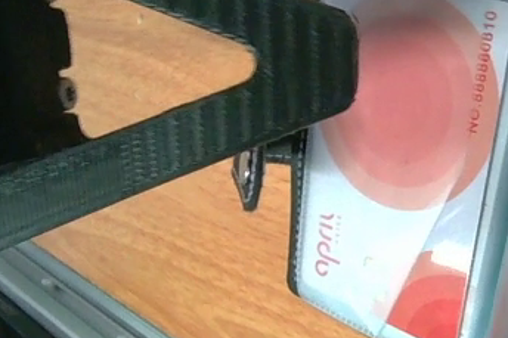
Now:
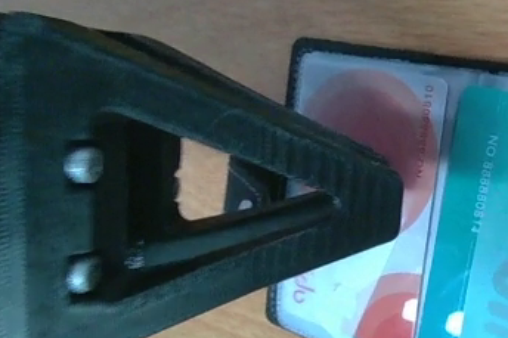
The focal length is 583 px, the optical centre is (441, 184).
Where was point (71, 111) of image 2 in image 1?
moved
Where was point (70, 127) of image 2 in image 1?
moved
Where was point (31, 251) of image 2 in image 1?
out of view
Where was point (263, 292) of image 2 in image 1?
[290, 261]
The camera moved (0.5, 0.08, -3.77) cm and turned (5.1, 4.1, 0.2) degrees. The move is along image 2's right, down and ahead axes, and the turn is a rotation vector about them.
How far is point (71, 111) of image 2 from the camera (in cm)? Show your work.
In image 1: it moved, so can't triangulate
Depth ~ 10.1 cm
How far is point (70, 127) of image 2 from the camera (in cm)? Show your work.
In image 1: it moved, so can't triangulate
Depth ~ 10.1 cm
